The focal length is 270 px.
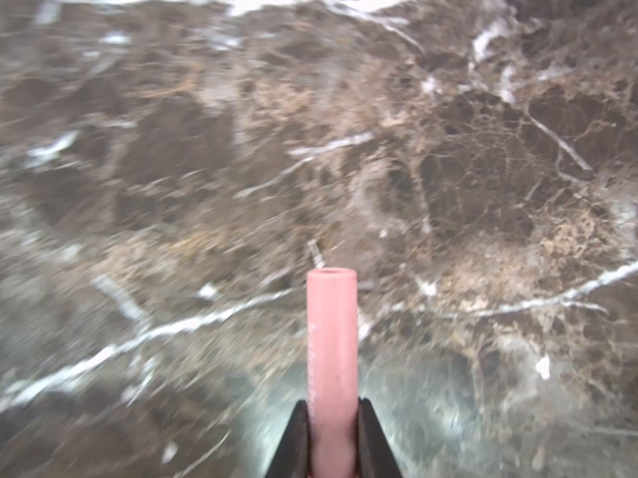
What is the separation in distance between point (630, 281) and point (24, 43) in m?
0.367

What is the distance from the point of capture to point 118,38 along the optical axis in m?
0.159

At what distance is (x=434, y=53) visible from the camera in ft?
0.486

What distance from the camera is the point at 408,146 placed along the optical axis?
14.9 centimetres

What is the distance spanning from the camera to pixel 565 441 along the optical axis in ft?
0.475

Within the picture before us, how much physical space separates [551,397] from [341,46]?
0.220 m

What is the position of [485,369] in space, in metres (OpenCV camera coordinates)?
(0.094, 0.069, 0.147)

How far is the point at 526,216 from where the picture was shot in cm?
14.6

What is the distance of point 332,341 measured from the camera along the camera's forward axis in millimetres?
79

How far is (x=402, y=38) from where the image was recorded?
0.489 feet

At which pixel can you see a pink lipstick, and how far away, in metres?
(331, 331), 0.079 metres

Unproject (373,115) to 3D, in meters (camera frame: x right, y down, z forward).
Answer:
(0.031, -0.065, 0.150)

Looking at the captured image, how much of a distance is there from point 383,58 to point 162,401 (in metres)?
0.222

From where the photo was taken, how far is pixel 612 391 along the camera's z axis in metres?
0.143

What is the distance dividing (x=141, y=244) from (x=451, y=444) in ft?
0.676
